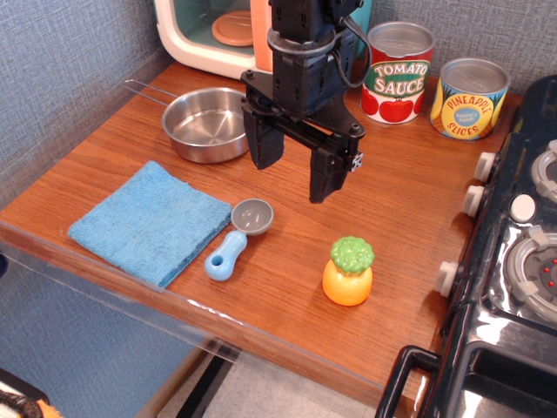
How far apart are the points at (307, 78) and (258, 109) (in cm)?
6.1
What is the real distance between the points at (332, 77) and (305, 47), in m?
0.038
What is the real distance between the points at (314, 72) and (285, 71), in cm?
1.8
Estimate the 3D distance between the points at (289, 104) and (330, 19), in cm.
5.8
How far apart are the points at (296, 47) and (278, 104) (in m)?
0.050
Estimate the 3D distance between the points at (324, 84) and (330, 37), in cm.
3.1
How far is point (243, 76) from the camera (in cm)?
35.6
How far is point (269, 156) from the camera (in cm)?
38.9
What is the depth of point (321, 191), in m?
0.347
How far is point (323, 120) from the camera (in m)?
0.319
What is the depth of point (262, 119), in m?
0.357
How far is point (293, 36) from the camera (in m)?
0.295
